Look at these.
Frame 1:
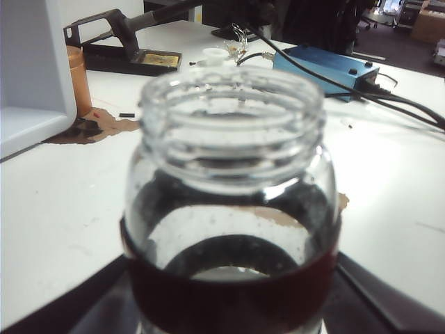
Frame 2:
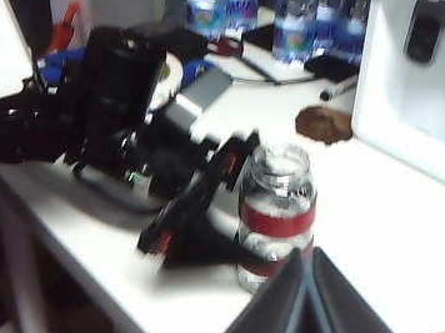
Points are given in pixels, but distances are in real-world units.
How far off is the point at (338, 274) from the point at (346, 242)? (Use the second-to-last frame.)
The point at (346, 242) and the point at (338, 274) sit about 18.2 centimetres from each other.
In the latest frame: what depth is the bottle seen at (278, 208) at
The depth of the bottle seen at (278, 208) is 44.6 centimetres.
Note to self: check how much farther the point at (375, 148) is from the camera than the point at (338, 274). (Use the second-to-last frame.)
The front-to-back separation from the point at (338, 274) back to the point at (375, 148) is 28.7 centimetres.
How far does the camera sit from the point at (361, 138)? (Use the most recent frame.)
Relative to the camera, the point at (361, 138) sits at a depth of 70.4 centimetres.
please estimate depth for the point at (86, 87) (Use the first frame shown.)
The point at (86, 87) has a depth from the camera of 34.9 centimetres.
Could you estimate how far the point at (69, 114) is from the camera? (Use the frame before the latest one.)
The depth at the point at (69, 114) is 31.4 centimetres.
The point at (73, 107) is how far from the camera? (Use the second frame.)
The point at (73, 107) has a depth from the camera of 48.2 centimetres.
